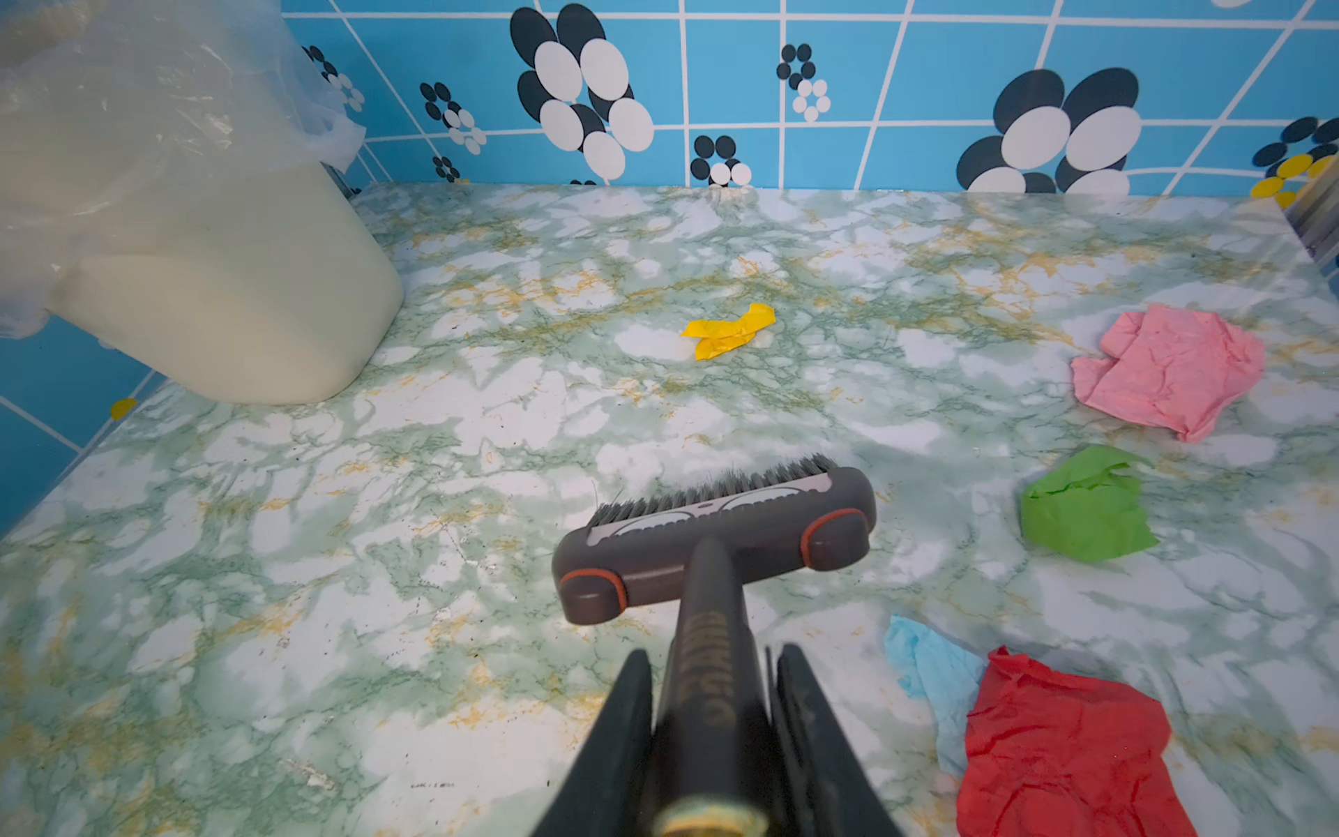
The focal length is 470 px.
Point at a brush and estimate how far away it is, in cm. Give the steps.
Position in the image: (788, 518)
Opposite edges: (553, 572), (873, 500)
Apparent span = √((873 − 553)² + (572 − 500)²) = 328 px
Physical span ≈ 12.1 cm
Depth = focal length × physical span ÷ apparent span = 470 × 12.1 ÷ 328 = 17.3 cm
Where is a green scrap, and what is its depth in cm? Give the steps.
Position in the image: (1081, 515)
Opposite edges: (1020, 515), (1138, 496)
Apparent span = √((1138 − 1020)² + (515 − 496)²) = 120 px
Physical span ≈ 7.4 cm
Depth = focal length × physical span ÷ apparent span = 470 × 7.4 ÷ 120 = 29.0 cm
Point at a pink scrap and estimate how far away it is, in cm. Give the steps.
Position in the image: (1188, 364)
Opposite edges: (1147, 425), (1188, 310)
Apparent span = √((1188 − 1147)² + (425 − 310)²) = 122 px
Physical span ≈ 9.1 cm
Depth = focal length × physical span ÷ apparent span = 470 × 9.1 ÷ 122 = 35.1 cm
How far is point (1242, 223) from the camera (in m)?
0.434
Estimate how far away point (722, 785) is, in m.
0.064
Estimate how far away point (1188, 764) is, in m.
0.243
